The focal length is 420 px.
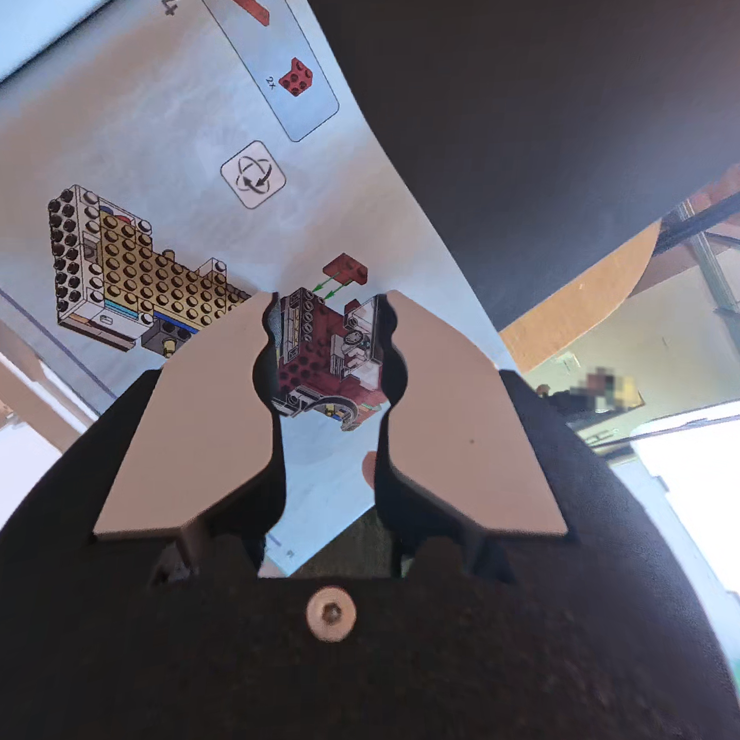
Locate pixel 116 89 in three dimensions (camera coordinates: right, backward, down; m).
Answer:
(-0.067, -0.094, -0.074)

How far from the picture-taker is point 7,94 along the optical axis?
0.088 metres

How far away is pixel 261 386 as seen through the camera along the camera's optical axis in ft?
0.316

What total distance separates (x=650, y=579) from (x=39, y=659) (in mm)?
78

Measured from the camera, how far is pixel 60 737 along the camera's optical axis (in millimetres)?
42

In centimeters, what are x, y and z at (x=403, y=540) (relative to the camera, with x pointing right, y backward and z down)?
(0.5, -8.3, 3.1)

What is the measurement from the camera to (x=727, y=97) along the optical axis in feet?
0.500

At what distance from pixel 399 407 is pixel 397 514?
2.0cm

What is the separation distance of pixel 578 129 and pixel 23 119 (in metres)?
0.168

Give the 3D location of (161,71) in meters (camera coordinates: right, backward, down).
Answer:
(-0.055, -0.096, -0.079)

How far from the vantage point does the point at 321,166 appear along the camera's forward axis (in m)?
0.120

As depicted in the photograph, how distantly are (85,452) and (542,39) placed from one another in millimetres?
168

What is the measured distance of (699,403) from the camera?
412.9 cm

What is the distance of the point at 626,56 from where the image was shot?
13.5 centimetres

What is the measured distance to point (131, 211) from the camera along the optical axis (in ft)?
0.349

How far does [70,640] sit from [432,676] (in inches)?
1.60

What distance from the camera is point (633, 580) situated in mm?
64

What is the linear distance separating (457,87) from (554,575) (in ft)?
0.432
